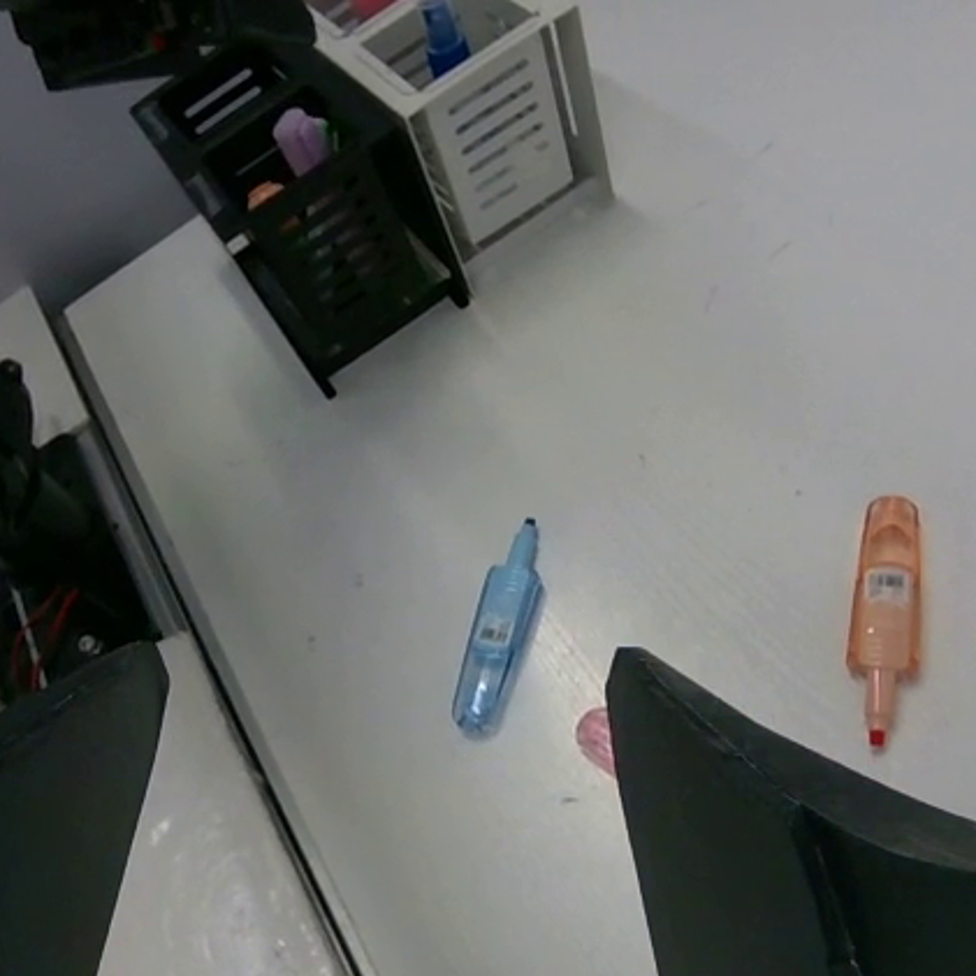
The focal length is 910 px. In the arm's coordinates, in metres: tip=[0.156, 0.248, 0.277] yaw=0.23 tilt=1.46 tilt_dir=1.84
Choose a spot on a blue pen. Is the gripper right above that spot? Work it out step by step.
Blue pen: at (497, 634)
Spot straight below the gripper: (635, 947)
Error right in the picture: about -0.045 m
Error up in the picture: about 0.138 m
Picture right, in the arm's axes = (cos(yaw), sin(yaw)) = (cos(0.23), sin(0.23)) = (0.974, 0.228)
Picture up, in the arm's axes = (-sin(yaw), cos(yaw)) = (-0.228, 0.974)
Move = error right * picture right + error up * picture up = -0.045 * (0.974, 0.228) + 0.138 * (-0.228, 0.974) = (-0.075, 0.124) m
Target = tip + move = (0.156, 0.248) + (-0.075, 0.124) = (0.081, 0.372) m
Length of the move = sqrt((-0.075)^2 + 0.124^2) = 0.145 m
Lined up (within 0.02 m)? 0.145 >= 0.02, so no
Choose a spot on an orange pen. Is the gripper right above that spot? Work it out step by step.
Orange pen: at (886, 587)
Spot straight below the gripper: (635, 947)
Error right in the picture: about 0.123 m
Error up in the picture: about 0.129 m
Picture right, in the arm's axes = (cos(yaw), sin(yaw)) = (cos(0.23), sin(0.23)) = (0.974, 0.228)
Picture up, in the arm's axes = (-sin(yaw), cos(yaw)) = (-0.228, 0.974)
Move = error right * picture right + error up * picture up = 0.123 * (0.974, 0.228) + 0.129 * (-0.228, 0.974) = (0.090, 0.154) m
Target = tip + move = (0.156, 0.248) + (0.090, 0.154) = (0.246, 0.402) m
Length of the move = sqrt(0.090^2 + 0.154^2) = 0.178 m
Lined up (within 0.02 m)? 0.178 >= 0.02, so no
